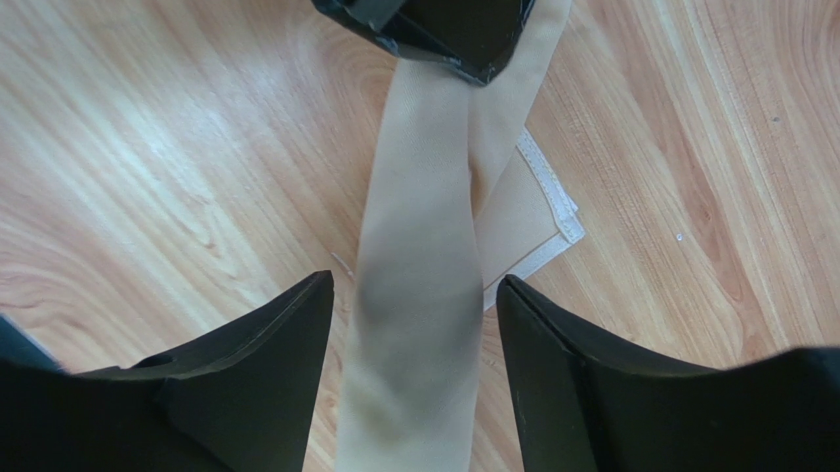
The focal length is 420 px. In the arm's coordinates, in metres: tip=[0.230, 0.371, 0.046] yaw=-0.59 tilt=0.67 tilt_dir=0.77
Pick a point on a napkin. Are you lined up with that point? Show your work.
Napkin: pixel (420, 295)
Going straight down, the gripper lands at: (412, 283)
Offset right in the image ≈ 0.000 m
Offset up in the image ≈ 0.002 m
Image right, in the arm's axes = (cos(yaw), sin(yaw)) = (cos(-0.59), sin(-0.59)) = (0.831, -0.556)
Image up, in the arm's axes = (-sin(yaw), cos(yaw)) = (0.556, 0.831)
Move = offset right × image right + offset up × image up = 0.000 × (0.831, -0.556) + 0.002 × (0.556, 0.831) = (0.001, 0.002) m
Goal = tip + move = (0.230, 0.371) + (0.001, 0.002) = (0.231, 0.373) m
Length of the move = √(0.001² + 0.002²) = 0.002 m
Lined up (within 0.02 m)? 0.002 < 0.02, so yes
